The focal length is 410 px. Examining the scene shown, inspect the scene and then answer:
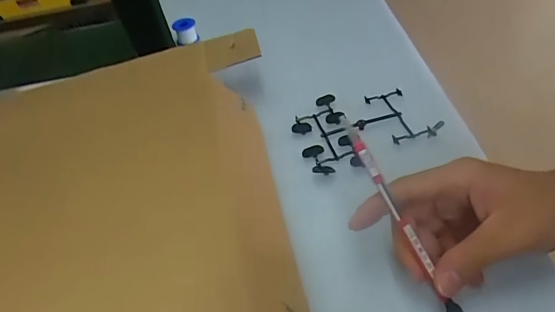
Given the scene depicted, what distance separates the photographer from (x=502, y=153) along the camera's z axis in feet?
5.802

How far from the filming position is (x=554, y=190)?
0.250 m

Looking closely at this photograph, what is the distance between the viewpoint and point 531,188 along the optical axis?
0.247 meters

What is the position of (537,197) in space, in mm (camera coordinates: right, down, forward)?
(157, 25, 246)

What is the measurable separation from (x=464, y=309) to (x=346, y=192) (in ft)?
0.400

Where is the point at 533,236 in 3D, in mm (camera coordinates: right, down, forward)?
(150, 47, 239)

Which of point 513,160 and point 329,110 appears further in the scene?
point 513,160

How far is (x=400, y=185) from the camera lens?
257 mm

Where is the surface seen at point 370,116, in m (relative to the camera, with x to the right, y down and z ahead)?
(0.088, -0.038, 0.384)

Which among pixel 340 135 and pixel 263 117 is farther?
pixel 263 117

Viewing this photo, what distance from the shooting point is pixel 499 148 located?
1763 mm

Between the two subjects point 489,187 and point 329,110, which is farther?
point 329,110

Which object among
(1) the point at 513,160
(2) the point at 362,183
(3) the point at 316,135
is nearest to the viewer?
(2) the point at 362,183

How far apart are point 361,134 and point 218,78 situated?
0.149 metres

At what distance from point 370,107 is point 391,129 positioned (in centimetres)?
3.5

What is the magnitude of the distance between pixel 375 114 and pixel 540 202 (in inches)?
6.64

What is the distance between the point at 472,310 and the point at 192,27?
419 millimetres

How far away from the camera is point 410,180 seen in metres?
0.259

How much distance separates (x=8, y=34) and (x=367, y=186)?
223.1cm

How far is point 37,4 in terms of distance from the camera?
5.954 ft

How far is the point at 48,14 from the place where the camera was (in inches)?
72.46

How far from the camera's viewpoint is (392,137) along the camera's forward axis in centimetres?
36.4

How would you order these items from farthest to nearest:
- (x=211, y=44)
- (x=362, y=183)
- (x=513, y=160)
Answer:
(x=513, y=160)
(x=211, y=44)
(x=362, y=183)
